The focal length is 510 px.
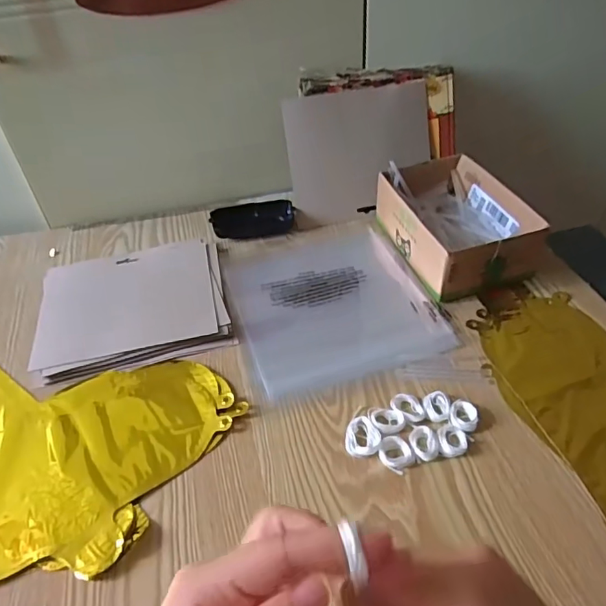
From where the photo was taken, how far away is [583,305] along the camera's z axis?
1.828 feet

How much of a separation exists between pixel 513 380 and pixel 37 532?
1.425 ft

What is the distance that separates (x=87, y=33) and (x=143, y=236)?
253 mm

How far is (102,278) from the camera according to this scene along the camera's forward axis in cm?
62.2

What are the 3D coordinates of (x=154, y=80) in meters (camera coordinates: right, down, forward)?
(-0.201, -0.301, 0.686)

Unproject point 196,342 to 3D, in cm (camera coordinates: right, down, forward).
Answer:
(-11.5, 4.2, 54.9)

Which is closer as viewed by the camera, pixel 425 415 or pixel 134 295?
pixel 425 415

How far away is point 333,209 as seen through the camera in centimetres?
70.1

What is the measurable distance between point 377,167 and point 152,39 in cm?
34.1

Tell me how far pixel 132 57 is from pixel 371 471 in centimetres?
58.5

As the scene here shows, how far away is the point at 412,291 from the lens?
58.3 centimetres

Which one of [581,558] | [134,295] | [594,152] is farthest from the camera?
[594,152]

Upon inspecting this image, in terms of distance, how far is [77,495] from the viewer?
422mm

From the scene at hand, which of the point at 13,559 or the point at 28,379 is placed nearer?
the point at 13,559

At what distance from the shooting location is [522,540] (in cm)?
37.8

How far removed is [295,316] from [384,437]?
0.182 metres

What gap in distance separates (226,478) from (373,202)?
42.8 cm

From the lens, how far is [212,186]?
772 mm

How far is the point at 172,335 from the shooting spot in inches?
22.18

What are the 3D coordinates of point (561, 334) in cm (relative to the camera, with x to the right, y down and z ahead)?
(26.3, 3.2, 51.7)

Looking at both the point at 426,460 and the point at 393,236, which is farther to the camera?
the point at 393,236

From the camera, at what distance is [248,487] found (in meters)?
0.421

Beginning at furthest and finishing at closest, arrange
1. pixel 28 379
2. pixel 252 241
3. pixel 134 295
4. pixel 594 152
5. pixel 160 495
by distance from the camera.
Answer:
pixel 594 152, pixel 252 241, pixel 134 295, pixel 28 379, pixel 160 495
